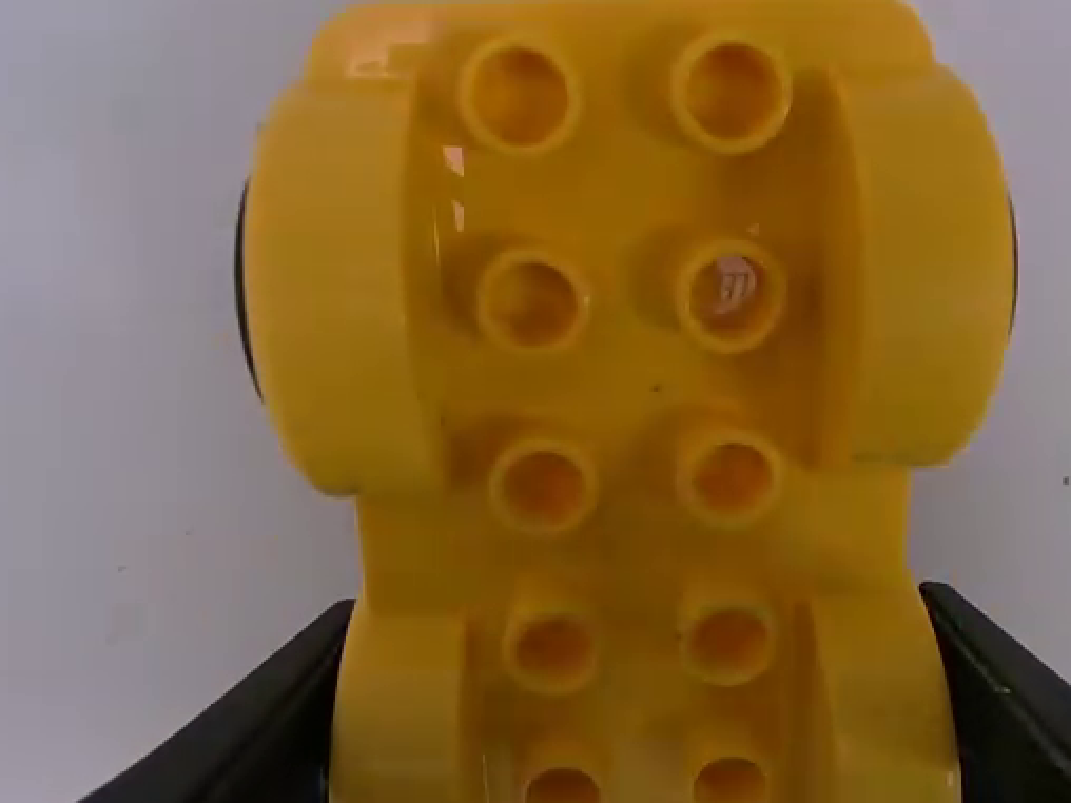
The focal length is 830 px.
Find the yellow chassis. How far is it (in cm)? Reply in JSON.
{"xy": [627, 357], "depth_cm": 7.3}
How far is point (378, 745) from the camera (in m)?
0.071
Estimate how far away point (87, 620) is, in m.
0.122
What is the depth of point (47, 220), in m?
0.106
